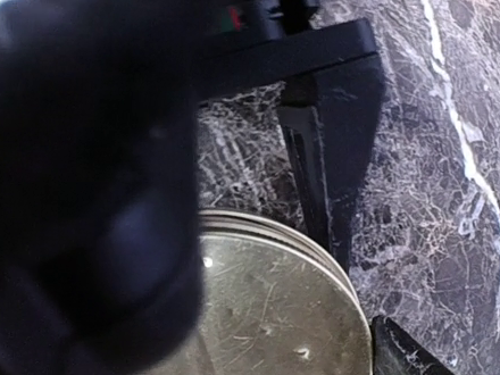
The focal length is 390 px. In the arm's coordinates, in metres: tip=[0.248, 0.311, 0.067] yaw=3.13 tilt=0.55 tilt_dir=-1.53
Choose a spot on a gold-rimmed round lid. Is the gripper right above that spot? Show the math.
Gold-rimmed round lid: pixel (278, 349)
Spot straight below the gripper: (212, 343)
Error right in the image: about 0.016 m
Error up in the image: about 0.003 m
Image right, in the arm's axes = (cos(yaw), sin(yaw)) = (cos(3.13), sin(3.13)) = (-1.000, 0.012)
Image up, in the arm's axes = (-sin(yaw), cos(yaw)) = (-0.012, -1.000)
Move = error right * image right + error up * image up = 0.016 * (-1.000, 0.012) + 0.003 * (-0.012, -1.000) = (-0.016, -0.003) m
New position = tip + move = (0.248, 0.311) + (-0.016, -0.003) = (0.232, 0.308) m
Length of the move = sqrt((-0.016)^2 + (-0.003)^2) = 0.016 m
Lined up (within 0.02 m)? 0.016 < 0.02, so yes
